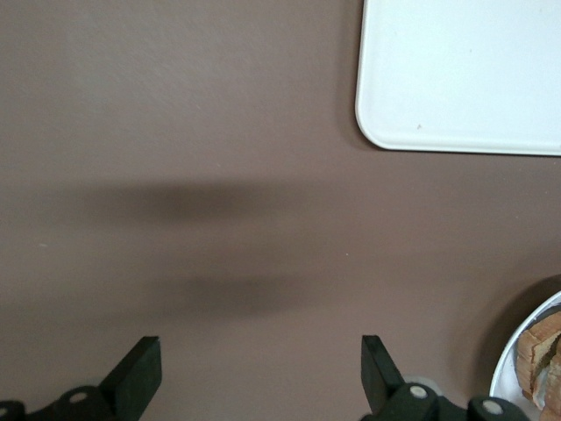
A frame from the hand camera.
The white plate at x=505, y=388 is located 367 millimetres from the end effector's fingertips.
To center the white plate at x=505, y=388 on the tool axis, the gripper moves 262 millimetres right and 154 millimetres down.
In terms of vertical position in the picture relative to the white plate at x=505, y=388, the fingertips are further up.
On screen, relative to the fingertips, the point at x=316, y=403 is lower.
